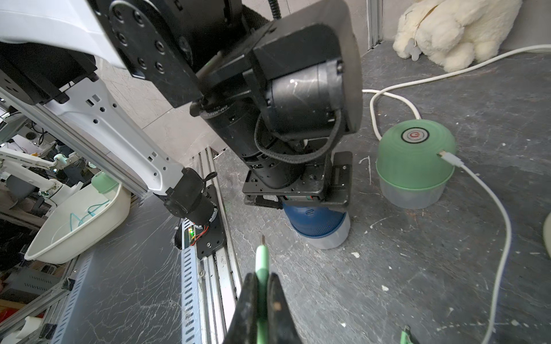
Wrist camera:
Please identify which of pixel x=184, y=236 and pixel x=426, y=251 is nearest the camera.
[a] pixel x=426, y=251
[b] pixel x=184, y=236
a
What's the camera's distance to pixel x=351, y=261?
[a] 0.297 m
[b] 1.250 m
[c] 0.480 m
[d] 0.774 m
a
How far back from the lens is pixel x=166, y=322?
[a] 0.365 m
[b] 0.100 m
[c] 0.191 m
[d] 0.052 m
a
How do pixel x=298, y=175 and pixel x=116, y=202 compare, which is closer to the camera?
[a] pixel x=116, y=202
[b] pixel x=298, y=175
b
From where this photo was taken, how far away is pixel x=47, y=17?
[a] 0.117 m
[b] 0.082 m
a
